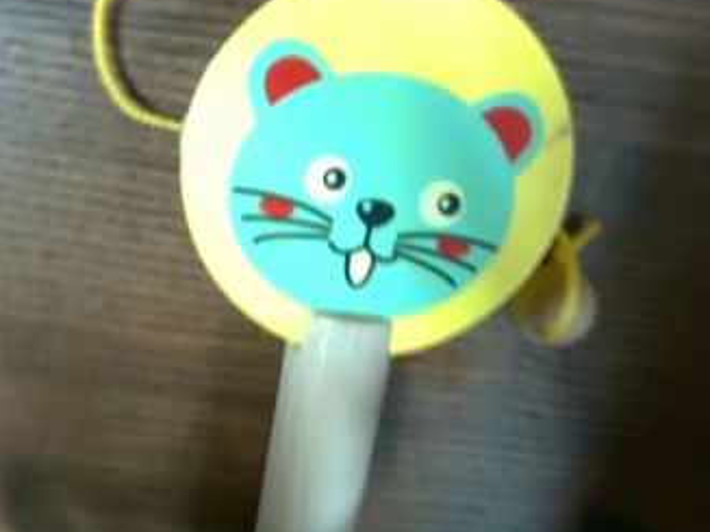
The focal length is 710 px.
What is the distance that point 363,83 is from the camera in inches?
3.48

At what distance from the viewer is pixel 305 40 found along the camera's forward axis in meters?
0.086

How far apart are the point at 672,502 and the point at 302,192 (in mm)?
90

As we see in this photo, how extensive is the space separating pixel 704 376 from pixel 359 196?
0.229ft

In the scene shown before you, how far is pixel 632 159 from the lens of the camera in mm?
109

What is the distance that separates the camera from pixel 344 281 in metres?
0.095

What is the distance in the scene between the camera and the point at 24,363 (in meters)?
0.103

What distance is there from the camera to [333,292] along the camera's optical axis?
95 millimetres

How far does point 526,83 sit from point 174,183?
48 millimetres

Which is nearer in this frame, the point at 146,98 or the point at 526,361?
the point at 146,98

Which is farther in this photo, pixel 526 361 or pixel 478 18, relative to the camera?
pixel 526 361

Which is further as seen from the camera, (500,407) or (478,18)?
(500,407)

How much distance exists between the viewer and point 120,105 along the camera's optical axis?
0.089 metres

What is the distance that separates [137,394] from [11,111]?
0.153 feet

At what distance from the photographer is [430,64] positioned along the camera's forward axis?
8.9cm

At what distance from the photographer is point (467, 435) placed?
121 millimetres

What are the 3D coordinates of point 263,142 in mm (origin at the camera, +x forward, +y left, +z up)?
(88, 12, 16)

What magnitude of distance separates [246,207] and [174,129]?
0.016m

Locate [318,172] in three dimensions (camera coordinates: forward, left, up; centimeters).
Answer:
(9.1, 0.5, 1.2)

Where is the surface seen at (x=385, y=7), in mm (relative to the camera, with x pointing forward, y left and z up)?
(87, -3, 31)
